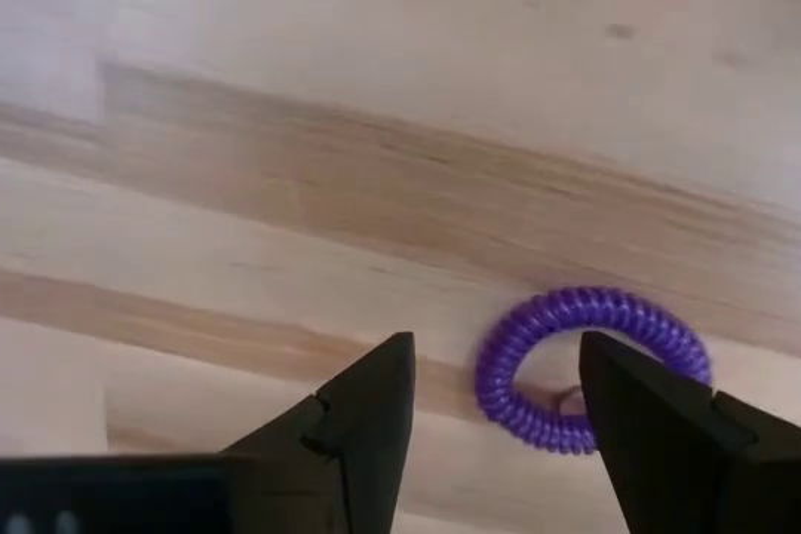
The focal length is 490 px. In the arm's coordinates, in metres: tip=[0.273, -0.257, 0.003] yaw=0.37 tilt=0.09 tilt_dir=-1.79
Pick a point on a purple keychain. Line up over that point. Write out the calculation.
Purple keychain: pixel (595, 309)
Where the gripper would land: (500, 332)
Gap right in the image ≈ 0.021 m
Gap up in the image ≈ 0.008 m
Image right, in the arm's axes = (cos(yaw), sin(yaw)) = (cos(0.37), sin(0.37)) = (0.932, 0.362)
Image up, in the arm's axes = (-sin(yaw), cos(yaw)) = (-0.362, 0.932)
Move = gap right * image right + gap up * image up = 0.021 * (0.932, 0.362) + 0.008 * (-0.362, 0.932) = (0.017, 0.015) m
Target = tip + move = (0.273, -0.257) + (0.017, 0.015) = (0.290, -0.242) m
Distance to move = sqrt(0.017^2 + 0.015^2) = 0.023 m
Lined up to begin with (within 0.02 m)? 0.023 >= 0.02, so no
